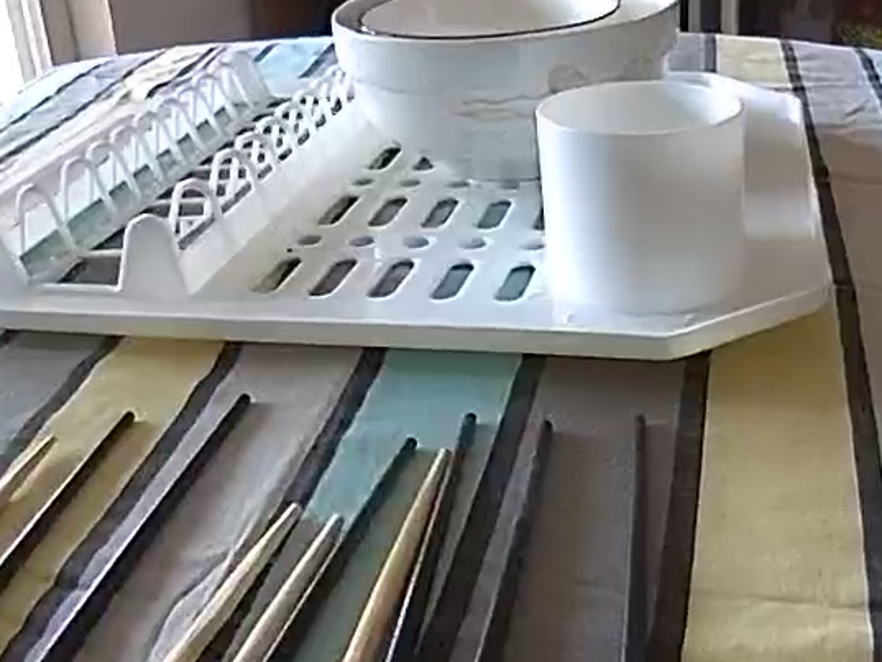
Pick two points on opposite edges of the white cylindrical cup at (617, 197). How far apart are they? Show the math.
True size ≈ 6.3 cm
Edge pixels: (544, 199), (743, 195)
Apparent size = √((743 - 544)² + (199 - 195)²) = 199 px
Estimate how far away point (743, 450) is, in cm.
27.8
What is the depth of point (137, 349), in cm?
34.9
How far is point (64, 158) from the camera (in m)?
0.514
